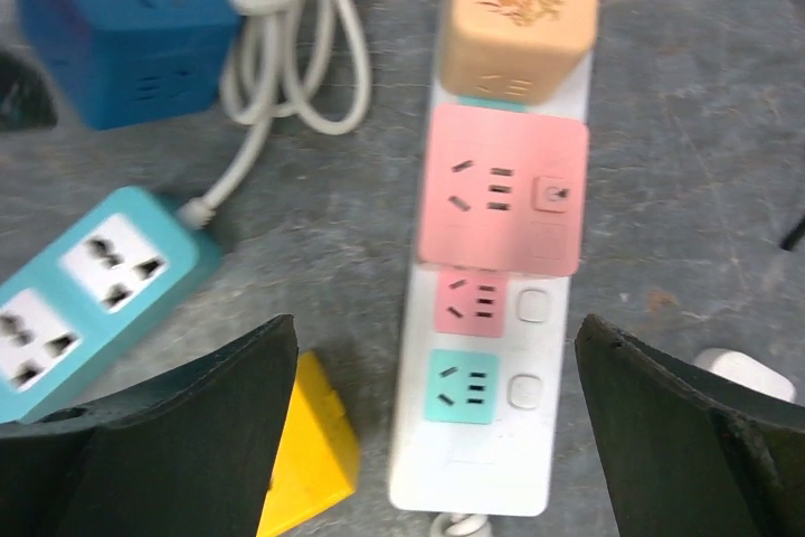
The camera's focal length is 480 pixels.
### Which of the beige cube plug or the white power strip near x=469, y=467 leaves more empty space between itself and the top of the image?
The white power strip.

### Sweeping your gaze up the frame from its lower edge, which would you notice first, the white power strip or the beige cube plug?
The white power strip.

